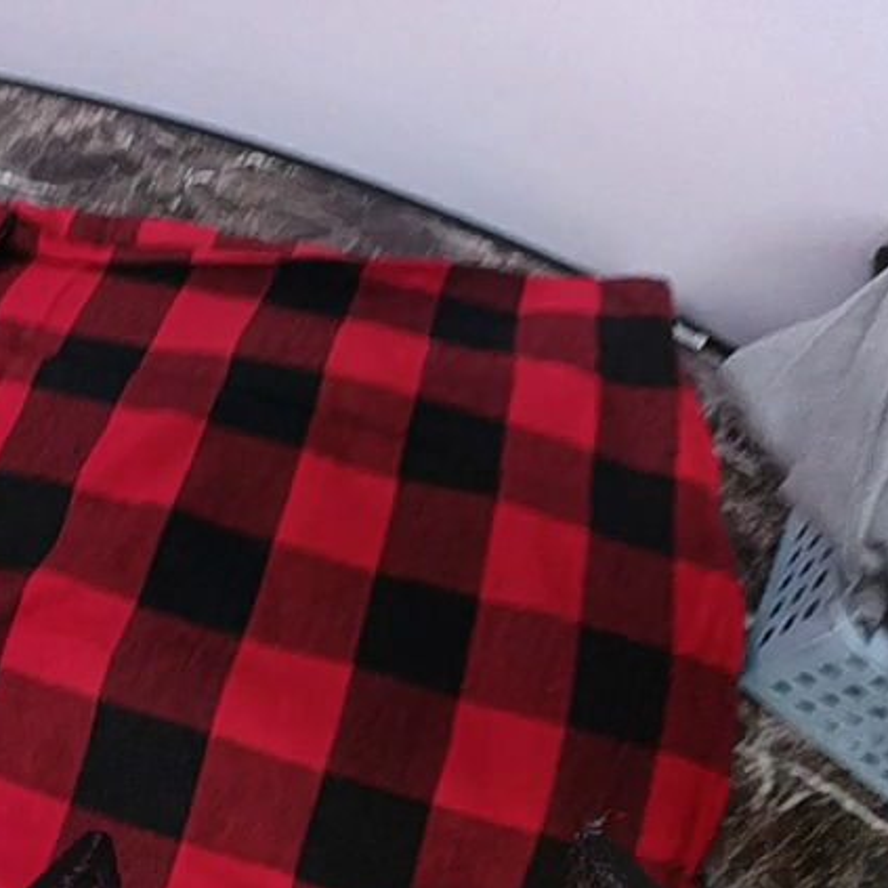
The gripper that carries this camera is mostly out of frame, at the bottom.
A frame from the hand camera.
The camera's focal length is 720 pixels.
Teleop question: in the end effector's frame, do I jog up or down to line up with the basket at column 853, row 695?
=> It's down.
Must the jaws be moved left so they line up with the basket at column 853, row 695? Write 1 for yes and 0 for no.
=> 0
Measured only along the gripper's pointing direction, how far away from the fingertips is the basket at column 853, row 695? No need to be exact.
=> Roughly 0.10 m ahead of the tips.
